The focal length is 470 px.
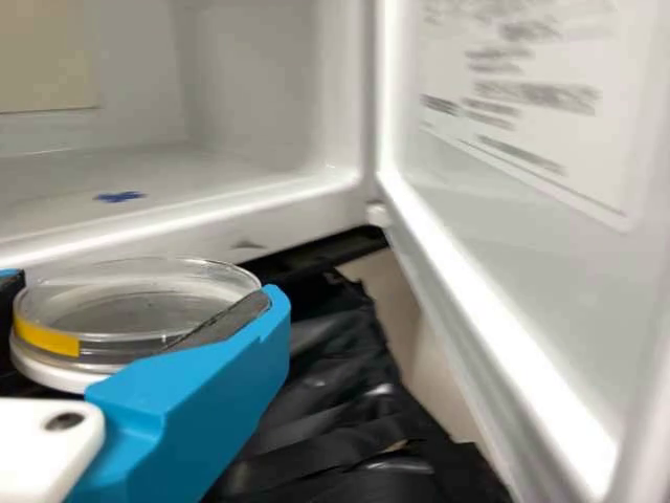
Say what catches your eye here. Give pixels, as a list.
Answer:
- petri dish [148,315]

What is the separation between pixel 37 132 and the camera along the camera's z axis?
40.4cm

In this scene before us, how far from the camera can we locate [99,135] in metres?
0.438

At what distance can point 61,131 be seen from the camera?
415 millimetres

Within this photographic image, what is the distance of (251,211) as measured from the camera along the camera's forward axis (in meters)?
0.262

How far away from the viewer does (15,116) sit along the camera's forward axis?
391mm

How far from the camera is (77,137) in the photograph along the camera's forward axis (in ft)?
1.395
